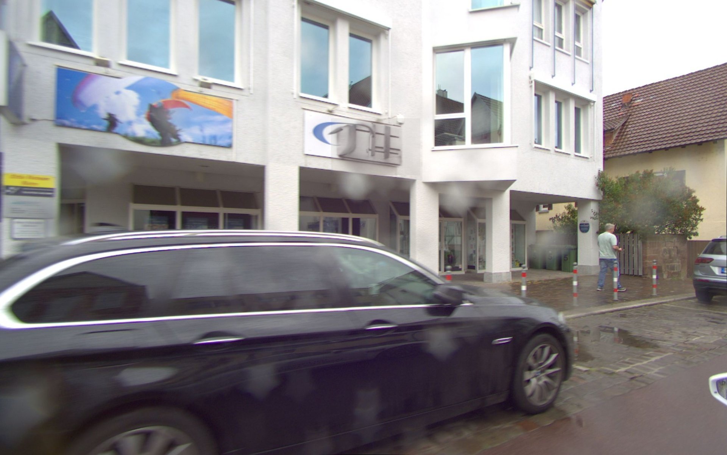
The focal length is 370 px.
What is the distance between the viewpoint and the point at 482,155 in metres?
9.81

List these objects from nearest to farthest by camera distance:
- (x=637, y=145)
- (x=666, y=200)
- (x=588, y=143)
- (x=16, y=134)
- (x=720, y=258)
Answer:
(x=16, y=134) → (x=720, y=258) → (x=666, y=200) → (x=588, y=143) → (x=637, y=145)

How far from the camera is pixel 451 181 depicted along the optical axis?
35.4 ft

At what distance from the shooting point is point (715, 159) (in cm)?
1849

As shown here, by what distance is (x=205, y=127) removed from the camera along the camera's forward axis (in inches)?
299

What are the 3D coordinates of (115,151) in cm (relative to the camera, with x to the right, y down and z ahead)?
(-506, -153, 752)

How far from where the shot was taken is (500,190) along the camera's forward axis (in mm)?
11906

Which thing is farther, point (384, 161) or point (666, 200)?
point (666, 200)

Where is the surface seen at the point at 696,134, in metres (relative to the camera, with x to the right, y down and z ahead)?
(16.35, -4.55, 18.48)

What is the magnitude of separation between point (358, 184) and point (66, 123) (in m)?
7.57

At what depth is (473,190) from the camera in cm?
1129

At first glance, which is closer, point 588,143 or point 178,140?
point 178,140

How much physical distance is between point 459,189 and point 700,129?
53.2ft

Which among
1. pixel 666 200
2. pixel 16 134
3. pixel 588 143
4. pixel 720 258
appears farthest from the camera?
pixel 588 143

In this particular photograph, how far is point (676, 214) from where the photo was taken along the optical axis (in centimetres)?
1527

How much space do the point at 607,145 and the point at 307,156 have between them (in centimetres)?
2100

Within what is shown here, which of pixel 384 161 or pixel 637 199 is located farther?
pixel 637 199

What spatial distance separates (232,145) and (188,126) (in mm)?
896

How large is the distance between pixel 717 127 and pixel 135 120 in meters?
24.1

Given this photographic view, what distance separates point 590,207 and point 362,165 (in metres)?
10.7

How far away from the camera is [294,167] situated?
833cm

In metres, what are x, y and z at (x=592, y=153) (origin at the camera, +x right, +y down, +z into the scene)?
(8.93, -2.92, 14.72)

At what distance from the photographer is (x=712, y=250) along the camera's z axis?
29.4 ft
